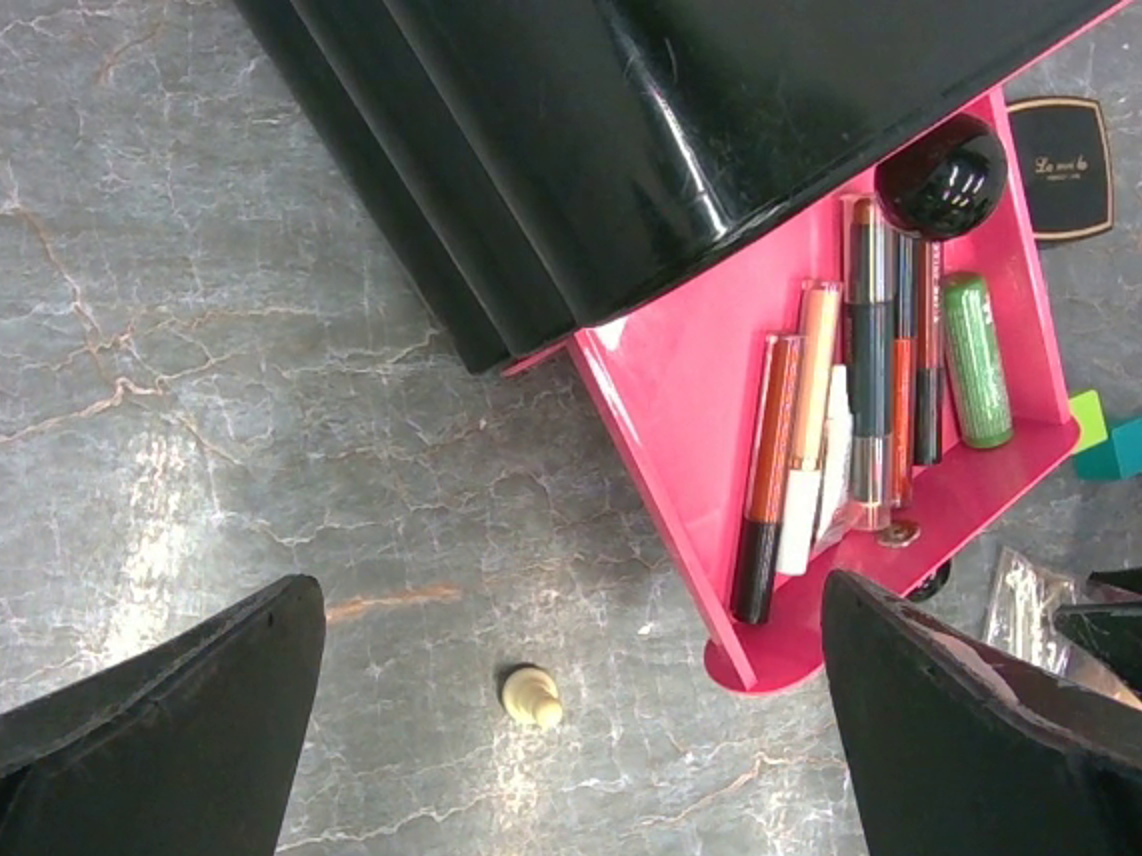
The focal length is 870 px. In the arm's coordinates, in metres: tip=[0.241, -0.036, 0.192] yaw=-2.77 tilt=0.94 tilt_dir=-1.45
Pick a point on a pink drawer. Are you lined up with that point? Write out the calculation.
Pink drawer: pixel (681, 401)
Spot straight below the gripper: (418, 539)
Error right in the picture ≈ 0.077 m
Error up in the picture ≈ 0.047 m
Picture right, in the arm's axes = (cos(yaw), sin(yaw)) = (cos(-2.77), sin(-2.77)) = (-0.932, -0.363)
Picture up, in the arm's axes = (-sin(yaw), cos(yaw)) = (0.363, -0.932)
Move = error right × picture right + error up × picture up = 0.077 × (-0.932, -0.363) + 0.047 × (0.363, -0.932) = (-0.055, -0.072) m
Goal = tip + move = (0.241, -0.036) + (-0.055, -0.072) = (0.186, -0.108) m
Length of the move = √((-0.055)² + (-0.072)²) = 0.091 m
Lined up (within 0.02 m)? 0.091 ≥ 0.02, so no
